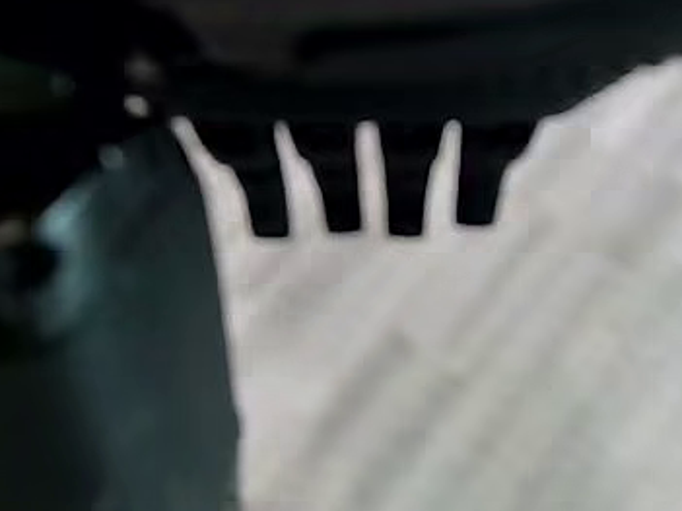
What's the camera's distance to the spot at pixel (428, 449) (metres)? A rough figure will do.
0.62 m.

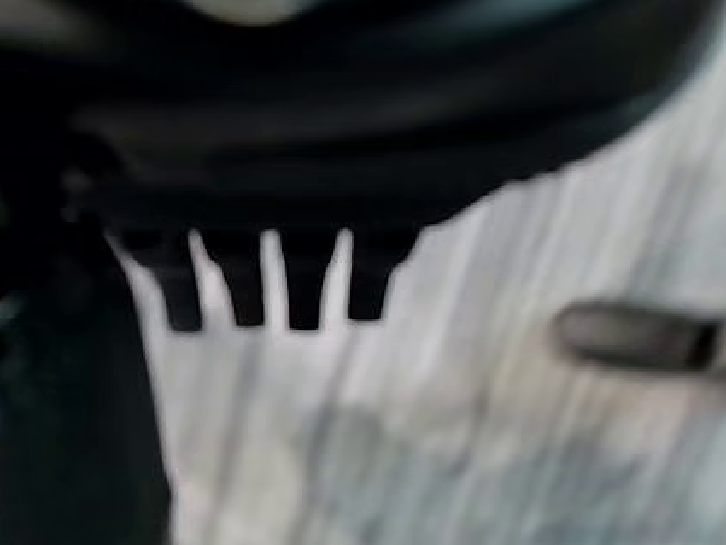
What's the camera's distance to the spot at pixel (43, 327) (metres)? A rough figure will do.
0.07 m.

